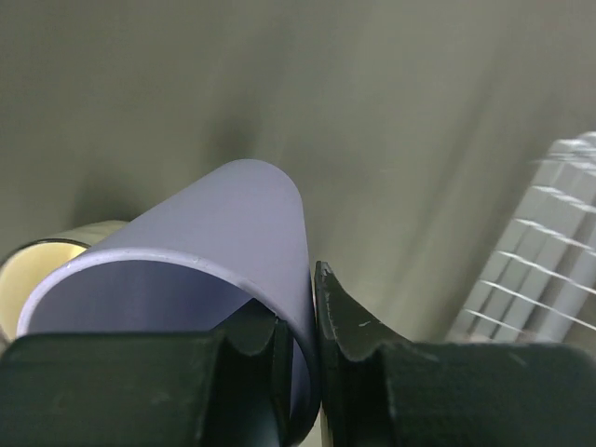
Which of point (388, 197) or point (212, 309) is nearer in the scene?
point (212, 309)

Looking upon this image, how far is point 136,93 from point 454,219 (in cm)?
28.3

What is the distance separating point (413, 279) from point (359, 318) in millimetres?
253

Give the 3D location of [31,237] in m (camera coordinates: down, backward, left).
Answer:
(0.011, -0.299, 0.226)

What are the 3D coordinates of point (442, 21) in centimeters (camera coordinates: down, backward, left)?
(-16.1, -28.6, -11.1)

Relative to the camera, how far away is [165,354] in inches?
1.29

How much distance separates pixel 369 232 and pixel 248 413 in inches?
10.50

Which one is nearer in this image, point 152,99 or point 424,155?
point 152,99

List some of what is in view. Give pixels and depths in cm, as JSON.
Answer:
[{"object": "lilac tumbler", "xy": [214, 242], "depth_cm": 9.1}, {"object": "tabletop", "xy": [419, 112], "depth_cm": 29.8}]

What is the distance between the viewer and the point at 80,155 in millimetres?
290

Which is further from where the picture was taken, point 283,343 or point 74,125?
point 74,125

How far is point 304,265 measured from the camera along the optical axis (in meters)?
0.123

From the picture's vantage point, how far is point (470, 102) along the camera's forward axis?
299 millimetres

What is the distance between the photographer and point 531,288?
1.094 feet

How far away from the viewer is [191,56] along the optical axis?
281mm

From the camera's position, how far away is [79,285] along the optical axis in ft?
0.341

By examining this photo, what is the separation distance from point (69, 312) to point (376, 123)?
0.843 ft

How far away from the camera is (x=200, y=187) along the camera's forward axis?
0.141 metres
